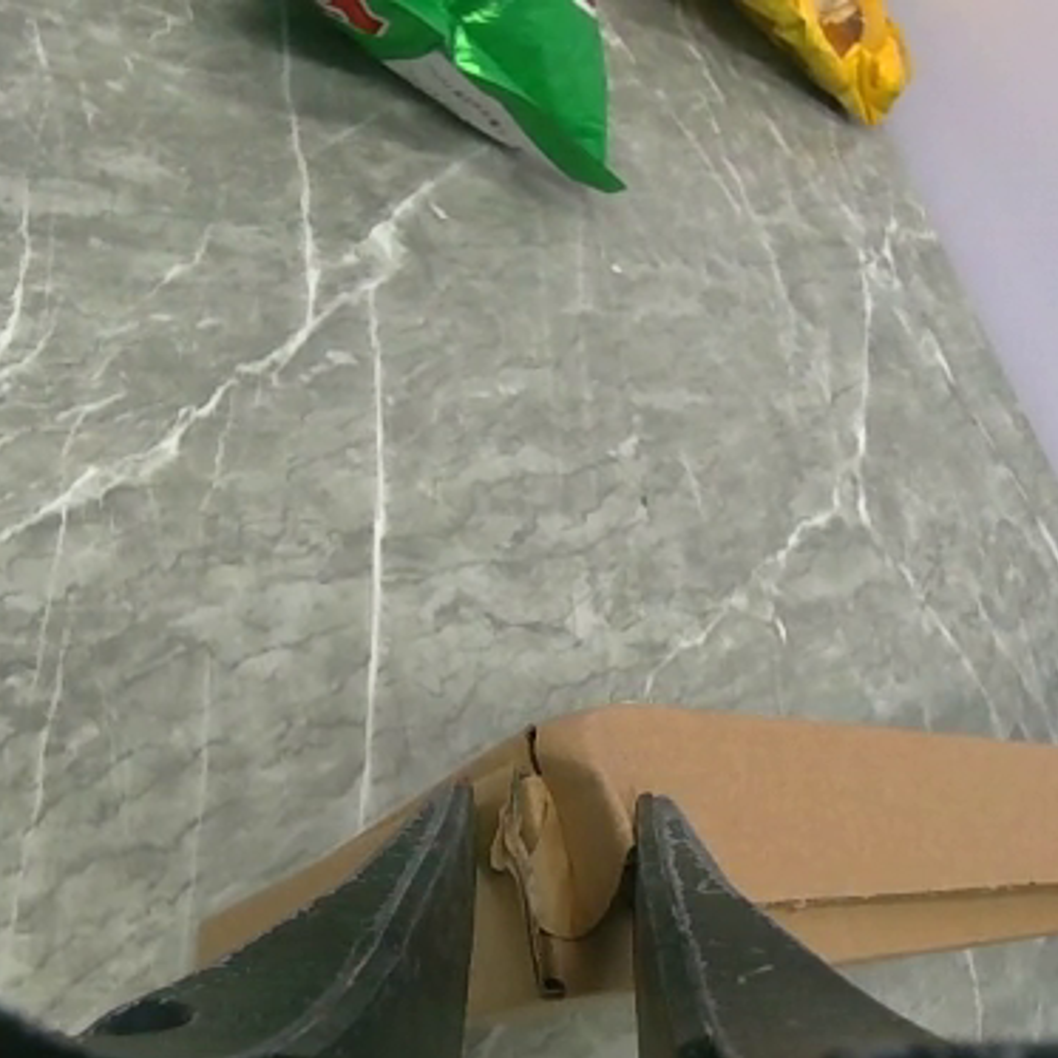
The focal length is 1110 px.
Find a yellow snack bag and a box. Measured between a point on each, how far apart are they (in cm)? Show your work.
Yellow snack bag: at (846, 43), depth ≈ 57.8 cm
Box: at (883, 843), depth ≈ 17.8 cm
Gap across the image ≈ 37.2 cm
Depth gap = 57.8 − 17.8 = 40.0 cm
Total distance = √(gap across the image² + depth gap²) = √(37.2² + 40.0²) = 54.6 cm
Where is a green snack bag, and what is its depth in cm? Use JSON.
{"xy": [511, 63], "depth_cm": 36.3}
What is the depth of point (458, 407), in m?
0.35
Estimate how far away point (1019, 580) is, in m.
0.51
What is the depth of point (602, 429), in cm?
38.3
